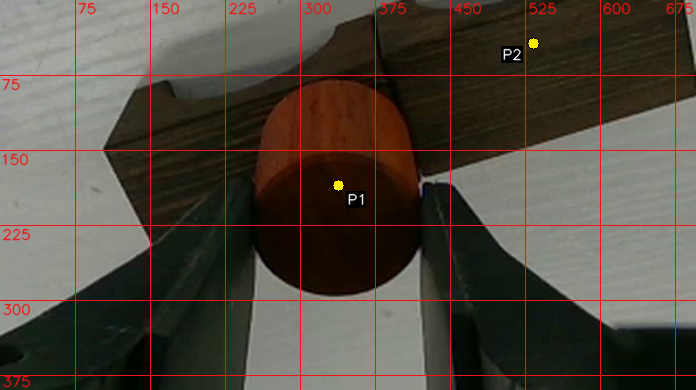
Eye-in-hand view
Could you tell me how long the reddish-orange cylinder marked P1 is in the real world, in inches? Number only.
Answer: 1.6
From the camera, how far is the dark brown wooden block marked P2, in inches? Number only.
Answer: 6.5
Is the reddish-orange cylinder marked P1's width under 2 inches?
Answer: Yep
